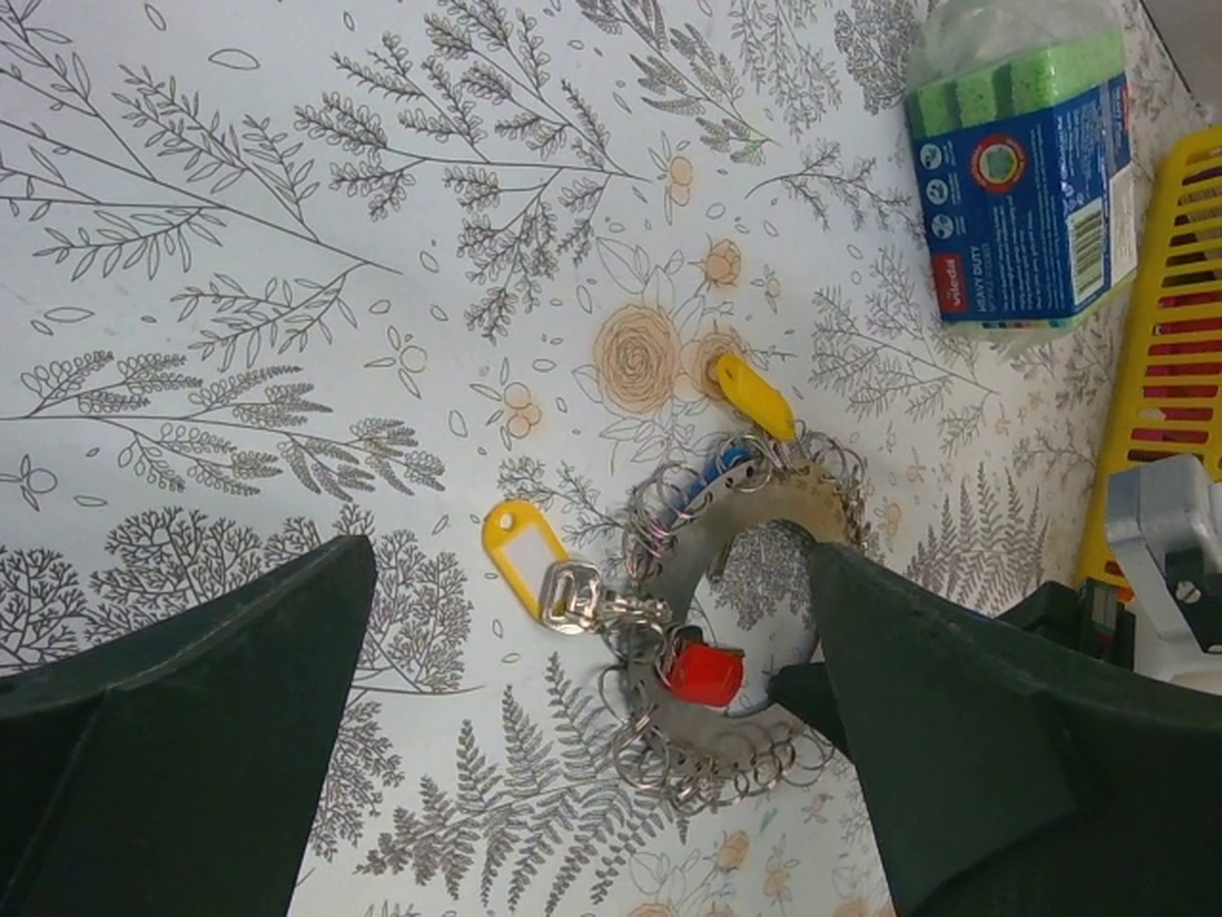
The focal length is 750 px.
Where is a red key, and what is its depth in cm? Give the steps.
Pixel: (707, 673)
Endpoints: (699, 704), (712, 646)
Span in pixels = sqrt((712 - 699)^2 + (704 - 646)^2) = 59 px
True span: about 2.4 cm
Depth = focal length * true span / span in pixels = 750 * 2.4 / 59 = 30.5 cm
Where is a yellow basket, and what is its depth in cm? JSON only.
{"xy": [1165, 415], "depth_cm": 47.6}
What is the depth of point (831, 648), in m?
0.136
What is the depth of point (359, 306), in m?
0.213
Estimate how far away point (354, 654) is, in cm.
14.1
